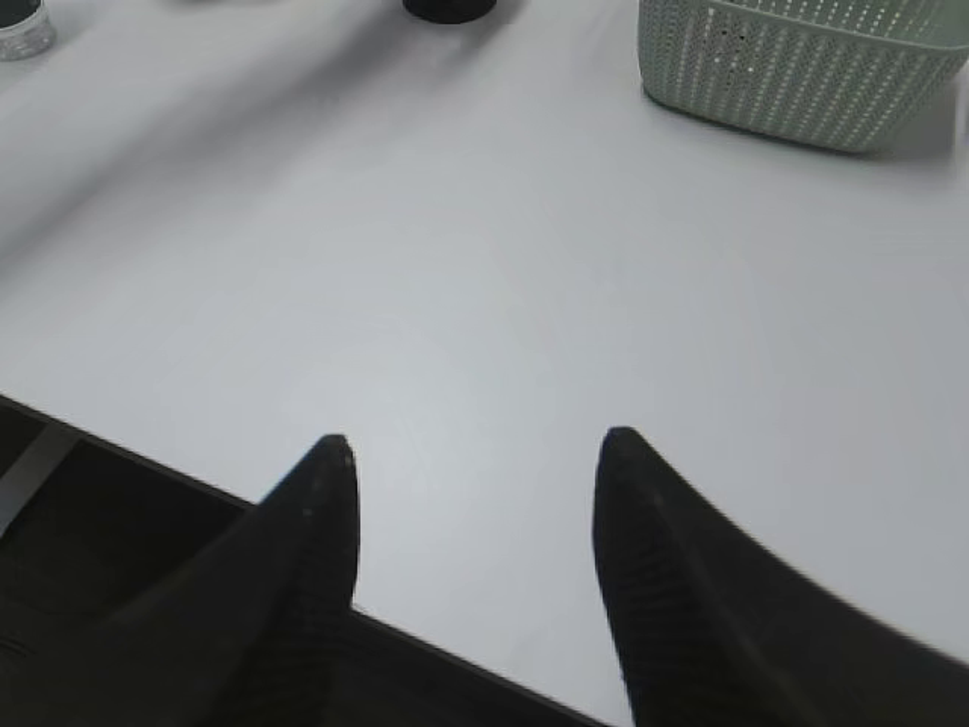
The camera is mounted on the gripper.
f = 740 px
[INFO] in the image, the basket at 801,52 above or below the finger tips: above
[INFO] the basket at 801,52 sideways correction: 19 cm to the right
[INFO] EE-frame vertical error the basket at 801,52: 4 cm up
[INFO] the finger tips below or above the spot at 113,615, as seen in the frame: above
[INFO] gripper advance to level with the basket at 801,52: 35 cm
